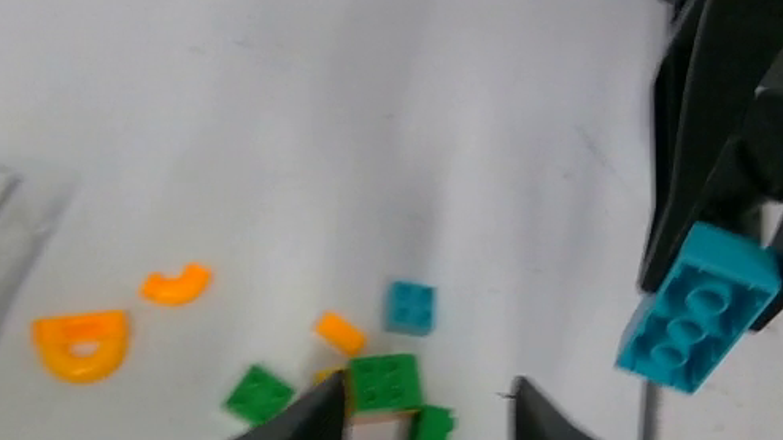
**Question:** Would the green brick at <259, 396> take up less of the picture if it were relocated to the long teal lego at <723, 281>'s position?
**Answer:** no

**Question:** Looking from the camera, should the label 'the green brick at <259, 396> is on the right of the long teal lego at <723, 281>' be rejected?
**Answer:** yes

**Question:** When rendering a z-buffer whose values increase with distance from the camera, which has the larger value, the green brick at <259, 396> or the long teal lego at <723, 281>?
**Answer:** the green brick

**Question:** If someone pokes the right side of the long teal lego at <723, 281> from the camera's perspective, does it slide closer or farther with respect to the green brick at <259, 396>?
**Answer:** closer

